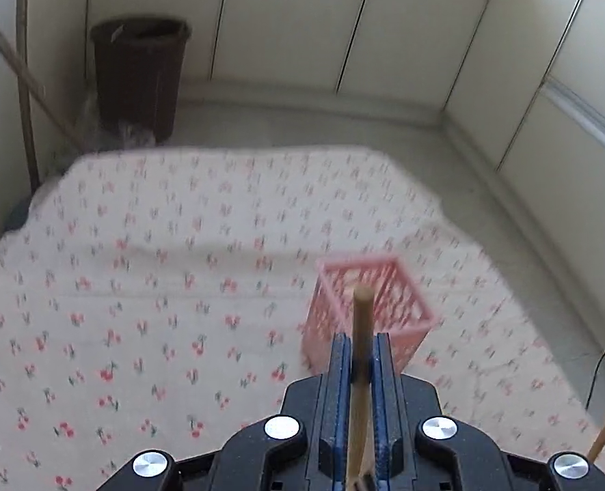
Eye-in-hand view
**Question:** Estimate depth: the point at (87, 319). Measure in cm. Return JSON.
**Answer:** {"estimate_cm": 35.7}

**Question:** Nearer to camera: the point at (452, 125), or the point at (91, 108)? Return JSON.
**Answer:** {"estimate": "point at (91, 108)"}

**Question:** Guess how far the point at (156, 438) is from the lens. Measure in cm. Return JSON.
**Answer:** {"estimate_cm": 29.4}

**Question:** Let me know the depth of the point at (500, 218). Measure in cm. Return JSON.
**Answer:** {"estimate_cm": 111.0}

